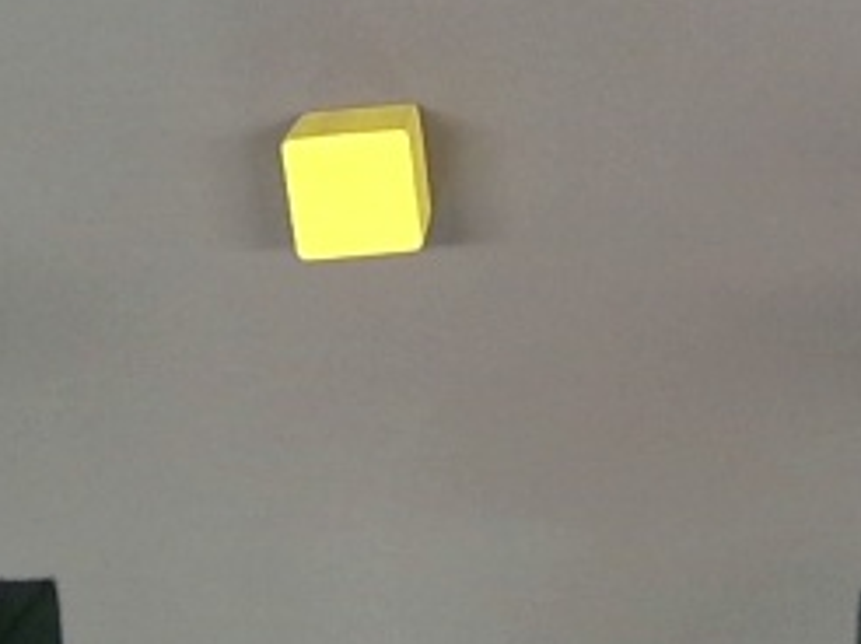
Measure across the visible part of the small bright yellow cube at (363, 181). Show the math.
Physical span ≈ 5.2 cm
Endpoints: (288, 189), (424, 176)
Span in the image = √((424 - 288)² + (189 - 176)²) = 137 px
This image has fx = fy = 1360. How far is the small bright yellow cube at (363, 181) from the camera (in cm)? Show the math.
Depth = focal length × physical span / span in the image = 1360 × 5.2 / 137 = 51.6 cm
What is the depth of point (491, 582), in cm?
62.5
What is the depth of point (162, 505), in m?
0.61
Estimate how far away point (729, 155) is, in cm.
57.4
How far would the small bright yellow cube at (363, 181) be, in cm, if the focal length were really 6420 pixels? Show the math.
Depth = focal length × physical span / span in the image = 6420 × 5.2 / 137 = 243.7 cm
